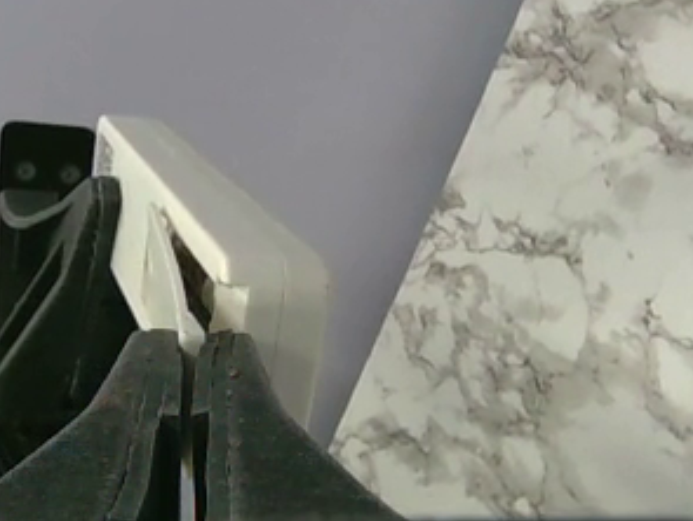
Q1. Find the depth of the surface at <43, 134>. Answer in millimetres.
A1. Approx. 365 mm.

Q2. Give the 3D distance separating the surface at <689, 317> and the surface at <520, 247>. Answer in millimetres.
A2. Approx. 153 mm.

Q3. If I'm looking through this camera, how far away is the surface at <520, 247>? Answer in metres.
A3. Approx. 0.605 m.

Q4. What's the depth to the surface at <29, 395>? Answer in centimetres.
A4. Approx. 26.2 cm.

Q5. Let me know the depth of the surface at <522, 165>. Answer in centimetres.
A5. Approx. 63.1 cm.

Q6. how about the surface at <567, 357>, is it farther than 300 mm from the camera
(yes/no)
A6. Yes.

